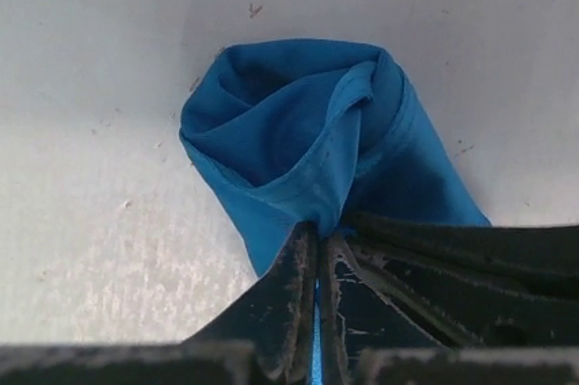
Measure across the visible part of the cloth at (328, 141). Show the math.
Actual size ≈ 7.0 cm
Endpoints: (197, 170), (428, 120)
Apparent size = √((428 − 197)² + (170 − 120)²) = 236 px
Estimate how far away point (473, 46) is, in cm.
19.0
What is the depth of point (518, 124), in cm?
20.7
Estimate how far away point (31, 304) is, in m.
0.172
